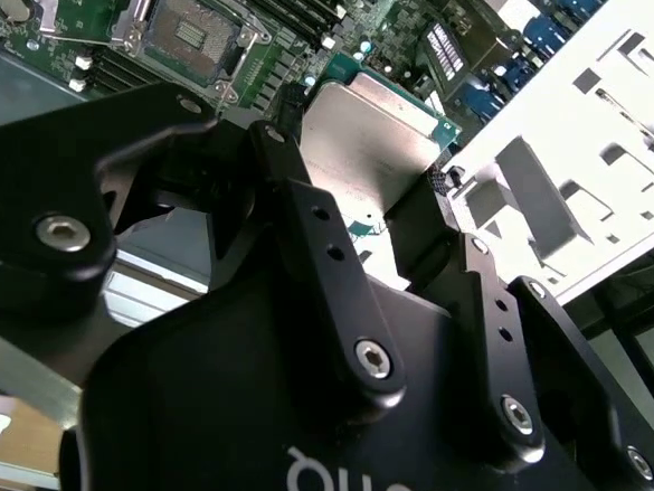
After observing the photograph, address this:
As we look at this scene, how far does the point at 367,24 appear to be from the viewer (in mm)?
321

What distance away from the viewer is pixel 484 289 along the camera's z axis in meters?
0.103

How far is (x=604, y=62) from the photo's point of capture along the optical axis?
347mm

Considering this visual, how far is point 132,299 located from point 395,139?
52.1 centimetres

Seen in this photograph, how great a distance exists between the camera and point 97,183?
7.4 centimetres

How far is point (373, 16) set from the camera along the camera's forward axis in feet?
1.041

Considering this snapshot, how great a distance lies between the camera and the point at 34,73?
34.1 cm

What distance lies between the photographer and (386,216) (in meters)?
0.171

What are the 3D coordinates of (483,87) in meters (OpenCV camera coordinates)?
(0.086, -0.086, 0.242)

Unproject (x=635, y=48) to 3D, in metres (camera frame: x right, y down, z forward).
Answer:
(0.229, -0.146, 0.326)

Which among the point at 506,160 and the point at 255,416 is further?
the point at 506,160

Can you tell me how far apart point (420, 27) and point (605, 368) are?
0.288m

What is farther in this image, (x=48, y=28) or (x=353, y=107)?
(x=48, y=28)

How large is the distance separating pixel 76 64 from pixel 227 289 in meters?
0.331

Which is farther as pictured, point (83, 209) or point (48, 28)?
point (48, 28)

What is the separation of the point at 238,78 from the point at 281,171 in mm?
279

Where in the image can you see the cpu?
[376,129]

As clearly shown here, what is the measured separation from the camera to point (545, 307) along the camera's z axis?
0.116 meters
